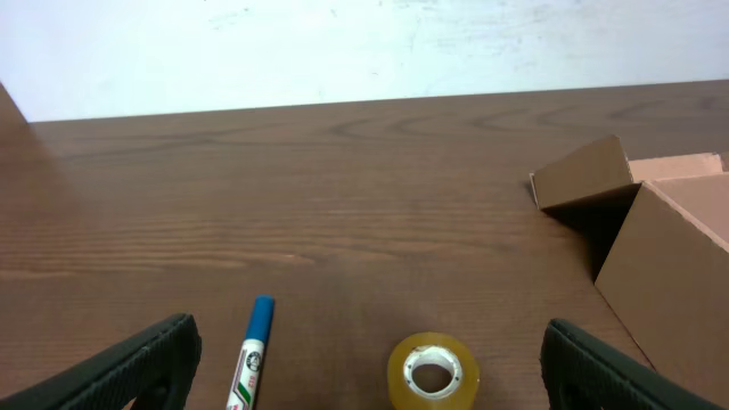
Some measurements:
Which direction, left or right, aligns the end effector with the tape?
right
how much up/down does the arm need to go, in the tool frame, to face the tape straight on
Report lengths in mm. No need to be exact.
down by 115 millimetres
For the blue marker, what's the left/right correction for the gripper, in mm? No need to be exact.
left by 79 millimetres
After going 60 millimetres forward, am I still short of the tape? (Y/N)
Y
